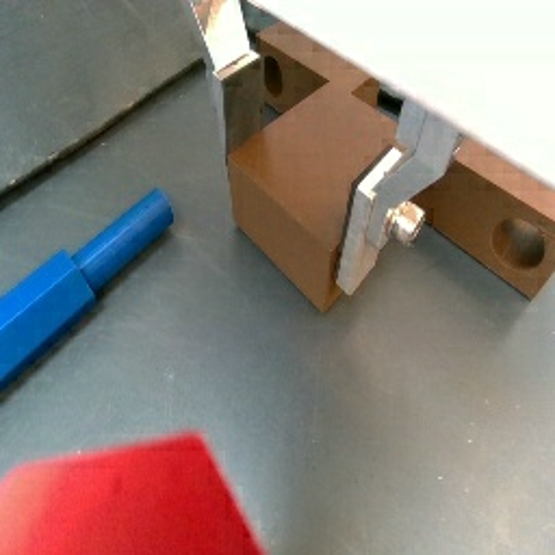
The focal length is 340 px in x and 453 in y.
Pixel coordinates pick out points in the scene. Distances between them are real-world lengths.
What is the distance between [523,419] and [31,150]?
252 millimetres

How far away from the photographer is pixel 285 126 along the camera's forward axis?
0.17 meters

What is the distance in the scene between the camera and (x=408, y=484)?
11.4cm

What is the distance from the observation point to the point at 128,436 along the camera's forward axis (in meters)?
0.12

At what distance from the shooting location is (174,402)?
0.424 feet

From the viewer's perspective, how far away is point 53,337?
0.14 m

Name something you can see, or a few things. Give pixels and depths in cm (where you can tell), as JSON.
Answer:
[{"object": "blue peg", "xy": [76, 272], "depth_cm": 13.6}, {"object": "red peg", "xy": [131, 501]}]

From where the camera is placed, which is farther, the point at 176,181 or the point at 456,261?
the point at 176,181

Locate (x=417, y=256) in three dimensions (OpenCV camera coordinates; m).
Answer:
(0.070, -0.008, 0.161)

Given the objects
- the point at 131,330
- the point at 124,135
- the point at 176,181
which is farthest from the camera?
the point at 124,135

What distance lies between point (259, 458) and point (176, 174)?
13.0 centimetres

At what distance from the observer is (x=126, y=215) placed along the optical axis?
0.507 feet

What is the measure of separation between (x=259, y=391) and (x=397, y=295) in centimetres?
7.0

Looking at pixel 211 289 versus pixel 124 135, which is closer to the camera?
pixel 211 289

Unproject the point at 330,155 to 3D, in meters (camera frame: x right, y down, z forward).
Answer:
(0.029, -0.045, 0.164)

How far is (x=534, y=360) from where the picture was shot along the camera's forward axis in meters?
0.13

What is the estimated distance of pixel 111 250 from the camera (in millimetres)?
147

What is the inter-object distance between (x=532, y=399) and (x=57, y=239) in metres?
0.22
